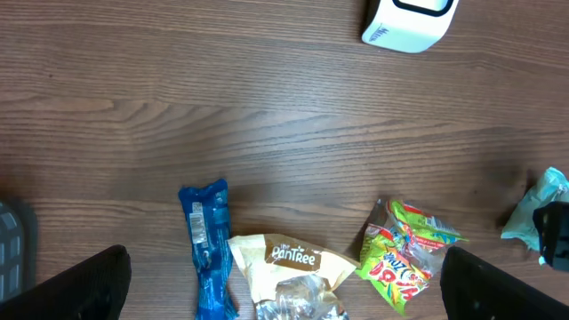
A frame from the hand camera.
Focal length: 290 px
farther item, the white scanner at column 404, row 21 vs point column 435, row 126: point column 435, row 126
